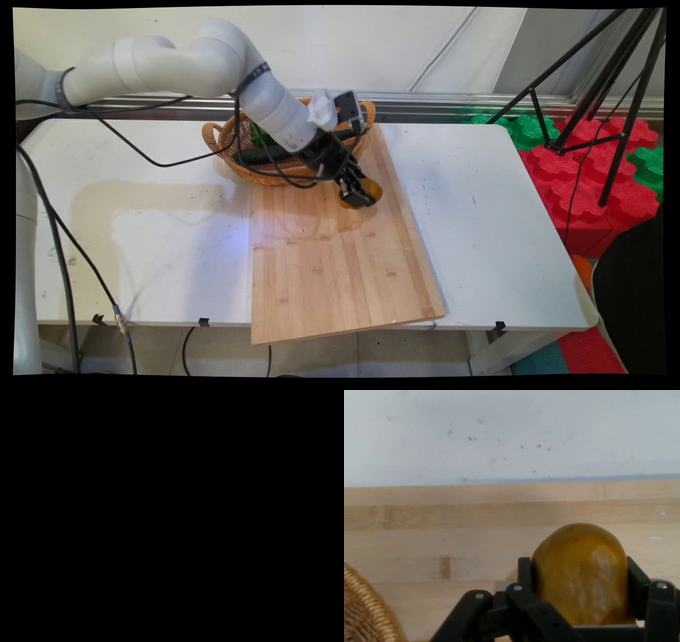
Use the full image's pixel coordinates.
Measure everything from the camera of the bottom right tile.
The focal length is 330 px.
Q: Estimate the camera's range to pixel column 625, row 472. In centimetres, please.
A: 34.4
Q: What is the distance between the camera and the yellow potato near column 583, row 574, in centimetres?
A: 15.5
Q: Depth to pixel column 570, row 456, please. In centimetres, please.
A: 35.1
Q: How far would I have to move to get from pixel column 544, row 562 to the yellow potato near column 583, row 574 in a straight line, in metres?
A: 0.021
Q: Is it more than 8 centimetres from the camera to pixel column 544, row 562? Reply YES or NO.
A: YES
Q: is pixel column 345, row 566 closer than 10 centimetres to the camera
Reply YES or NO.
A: NO
